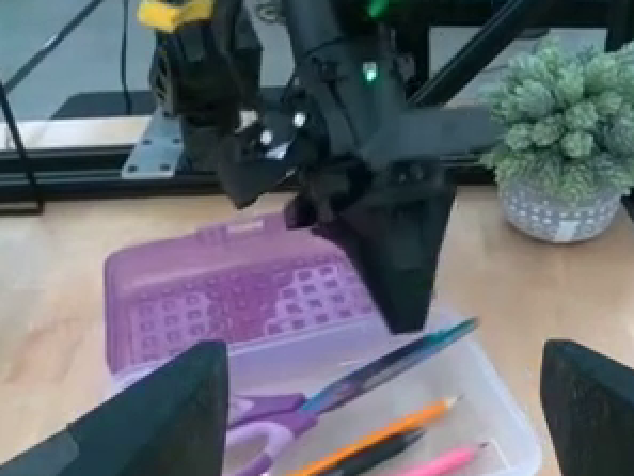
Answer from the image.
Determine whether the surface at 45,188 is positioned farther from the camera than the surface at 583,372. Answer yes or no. yes
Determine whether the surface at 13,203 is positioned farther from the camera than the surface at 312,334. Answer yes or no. yes
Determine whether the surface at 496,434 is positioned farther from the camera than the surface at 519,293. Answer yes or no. no
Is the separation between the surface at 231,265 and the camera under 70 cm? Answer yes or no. yes
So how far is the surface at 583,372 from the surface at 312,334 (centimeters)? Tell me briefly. The surface at 583,372 and the surface at 312,334 are 32.6 cm apart.
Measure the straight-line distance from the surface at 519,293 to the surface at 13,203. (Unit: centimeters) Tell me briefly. The surface at 13,203 lies at a distance from the surface at 519,293 of about 45.6 cm.
